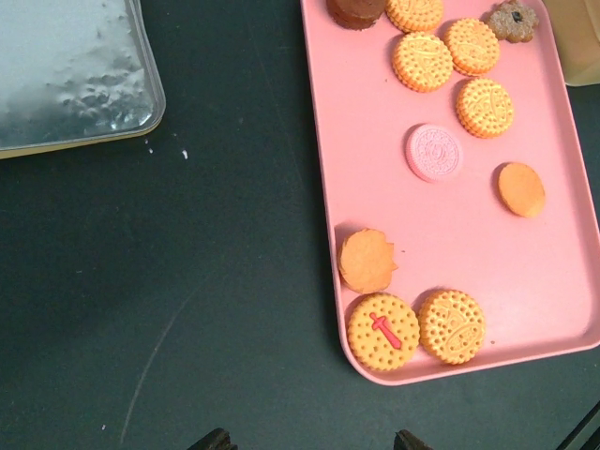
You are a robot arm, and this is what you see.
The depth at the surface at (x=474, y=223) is 29.6 cm.
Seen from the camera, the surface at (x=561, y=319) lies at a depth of 29.7 cm.
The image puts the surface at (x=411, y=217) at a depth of 28.5 cm.
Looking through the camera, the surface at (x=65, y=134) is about 24.1 cm away.
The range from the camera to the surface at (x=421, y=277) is 27.8 cm.
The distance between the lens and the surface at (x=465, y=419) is 26.8 cm.
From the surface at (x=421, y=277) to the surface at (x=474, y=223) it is 6.1 cm.
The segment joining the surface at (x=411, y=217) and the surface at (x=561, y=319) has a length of 14.1 cm.
